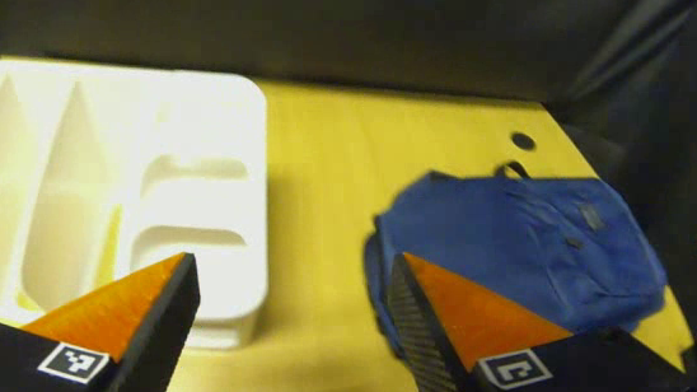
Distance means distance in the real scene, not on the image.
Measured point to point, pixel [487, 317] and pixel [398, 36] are 21 inches apart.
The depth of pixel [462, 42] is 22 inches.
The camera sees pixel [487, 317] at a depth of 4 inches.
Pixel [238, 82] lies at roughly 13 inches from the camera.
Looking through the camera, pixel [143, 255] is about 11 inches away.
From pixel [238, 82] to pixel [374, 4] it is 10 inches.
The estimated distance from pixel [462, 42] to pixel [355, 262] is 16 inches.
